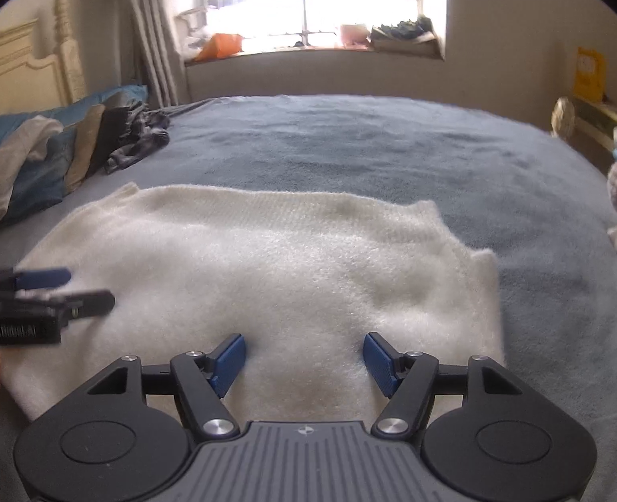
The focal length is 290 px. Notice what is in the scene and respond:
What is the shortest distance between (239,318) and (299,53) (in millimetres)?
1563

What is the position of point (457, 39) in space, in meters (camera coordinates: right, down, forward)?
(0.718, -1.037, 1.045)

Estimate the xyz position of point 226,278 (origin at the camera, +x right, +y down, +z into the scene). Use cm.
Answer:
(-5.2, 1.7, 18.6)

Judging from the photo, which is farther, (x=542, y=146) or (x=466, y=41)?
(x=466, y=41)

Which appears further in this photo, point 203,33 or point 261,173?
point 203,33

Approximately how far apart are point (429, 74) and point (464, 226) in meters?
1.324

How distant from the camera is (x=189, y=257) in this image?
206mm

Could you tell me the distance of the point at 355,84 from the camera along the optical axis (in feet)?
4.387

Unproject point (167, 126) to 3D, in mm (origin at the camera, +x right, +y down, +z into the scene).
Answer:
(-362, -328, 666)

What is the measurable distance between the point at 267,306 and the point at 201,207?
0.522 ft

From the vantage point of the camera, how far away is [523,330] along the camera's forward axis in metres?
0.176

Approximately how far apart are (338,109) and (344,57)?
911mm

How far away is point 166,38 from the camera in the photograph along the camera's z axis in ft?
4.009

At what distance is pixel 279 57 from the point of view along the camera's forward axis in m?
1.339

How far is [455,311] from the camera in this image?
162 millimetres

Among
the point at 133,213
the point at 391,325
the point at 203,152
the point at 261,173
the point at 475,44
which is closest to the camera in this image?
the point at 391,325

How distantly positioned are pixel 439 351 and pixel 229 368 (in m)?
0.107

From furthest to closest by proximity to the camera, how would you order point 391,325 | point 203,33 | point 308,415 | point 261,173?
point 203,33
point 261,173
point 391,325
point 308,415

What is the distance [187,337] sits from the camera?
0.512 feet

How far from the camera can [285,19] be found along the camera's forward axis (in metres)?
1.712

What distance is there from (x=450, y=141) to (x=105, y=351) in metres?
0.565

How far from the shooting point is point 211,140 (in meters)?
0.515

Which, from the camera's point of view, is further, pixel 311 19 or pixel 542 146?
pixel 311 19
